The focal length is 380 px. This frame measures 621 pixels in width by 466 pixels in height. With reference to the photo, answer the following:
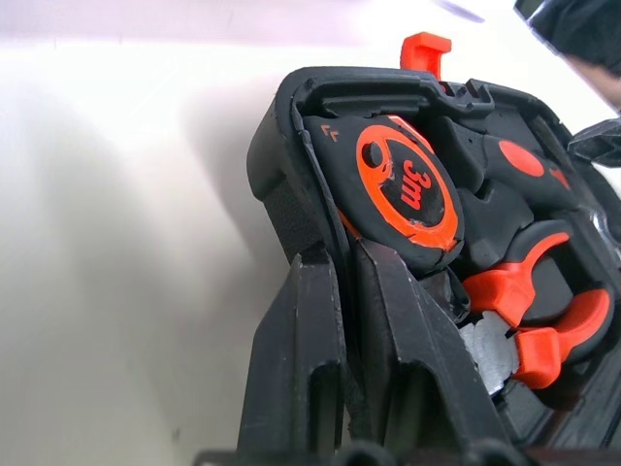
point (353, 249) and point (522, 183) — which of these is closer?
point (353, 249)

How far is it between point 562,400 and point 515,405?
25 mm

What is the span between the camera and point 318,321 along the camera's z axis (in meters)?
0.07

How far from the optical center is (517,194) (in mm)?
155

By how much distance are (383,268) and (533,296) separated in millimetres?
81

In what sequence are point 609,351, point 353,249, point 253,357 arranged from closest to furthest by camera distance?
point 253,357 → point 353,249 → point 609,351

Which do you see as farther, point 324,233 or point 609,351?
point 609,351

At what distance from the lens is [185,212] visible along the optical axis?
129mm

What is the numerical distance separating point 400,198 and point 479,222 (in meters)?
0.04

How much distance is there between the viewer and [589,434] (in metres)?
0.12

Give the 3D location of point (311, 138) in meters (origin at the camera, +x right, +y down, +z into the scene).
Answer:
(0.001, -0.027, 0.108)

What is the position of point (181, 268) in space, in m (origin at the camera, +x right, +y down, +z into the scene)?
(-0.040, 0.011, 0.119)

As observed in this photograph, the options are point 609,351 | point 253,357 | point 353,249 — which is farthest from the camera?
point 609,351

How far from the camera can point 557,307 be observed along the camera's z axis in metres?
0.14

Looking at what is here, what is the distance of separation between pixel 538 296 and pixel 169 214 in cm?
13.4

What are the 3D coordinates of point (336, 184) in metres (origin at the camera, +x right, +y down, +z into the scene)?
(0.007, -0.013, 0.103)

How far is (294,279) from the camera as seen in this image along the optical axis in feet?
0.25

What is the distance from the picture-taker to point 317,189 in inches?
3.96

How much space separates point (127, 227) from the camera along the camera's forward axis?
0.12 m

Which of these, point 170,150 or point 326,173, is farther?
point 170,150

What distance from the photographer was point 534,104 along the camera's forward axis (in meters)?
0.22

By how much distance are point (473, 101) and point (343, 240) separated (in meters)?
0.12
